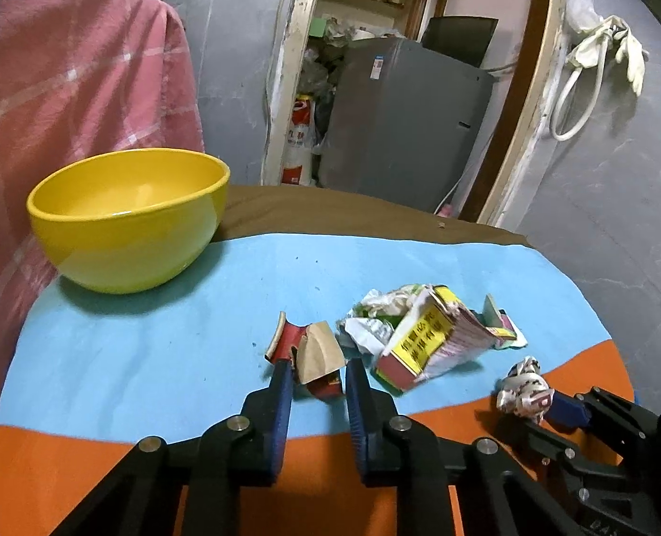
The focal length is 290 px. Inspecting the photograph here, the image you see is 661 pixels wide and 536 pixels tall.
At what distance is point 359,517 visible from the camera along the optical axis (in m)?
0.085

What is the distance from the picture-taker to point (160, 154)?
0.196m

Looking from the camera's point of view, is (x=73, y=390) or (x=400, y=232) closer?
(x=73, y=390)

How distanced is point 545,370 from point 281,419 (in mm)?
213

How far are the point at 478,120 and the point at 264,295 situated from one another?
125.5 centimetres

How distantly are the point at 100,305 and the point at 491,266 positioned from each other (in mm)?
328

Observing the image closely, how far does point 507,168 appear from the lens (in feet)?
2.566

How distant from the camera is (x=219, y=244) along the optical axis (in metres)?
0.206

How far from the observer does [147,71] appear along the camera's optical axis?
9.73 inches

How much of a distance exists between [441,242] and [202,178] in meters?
0.219

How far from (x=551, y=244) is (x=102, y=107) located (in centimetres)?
108.8

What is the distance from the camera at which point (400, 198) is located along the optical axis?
3.972 ft

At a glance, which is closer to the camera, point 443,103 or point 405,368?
point 405,368

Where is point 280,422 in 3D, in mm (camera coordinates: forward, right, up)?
(78, -15, -46)

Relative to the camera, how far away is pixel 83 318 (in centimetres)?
12.7

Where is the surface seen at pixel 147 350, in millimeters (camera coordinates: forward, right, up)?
(126, -96, -42)

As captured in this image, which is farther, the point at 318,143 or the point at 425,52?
the point at 318,143

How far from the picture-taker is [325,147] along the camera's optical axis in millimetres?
1444

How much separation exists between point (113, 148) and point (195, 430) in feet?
0.991

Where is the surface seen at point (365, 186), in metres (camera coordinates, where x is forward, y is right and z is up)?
(1.158, 0.143, 0.332)

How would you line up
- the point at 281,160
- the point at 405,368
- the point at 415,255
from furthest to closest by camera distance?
the point at 281,160 → the point at 415,255 → the point at 405,368

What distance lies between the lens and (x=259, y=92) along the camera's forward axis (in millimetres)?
520

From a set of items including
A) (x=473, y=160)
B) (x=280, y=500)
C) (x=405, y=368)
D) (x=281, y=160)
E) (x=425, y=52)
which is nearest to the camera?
(x=280, y=500)
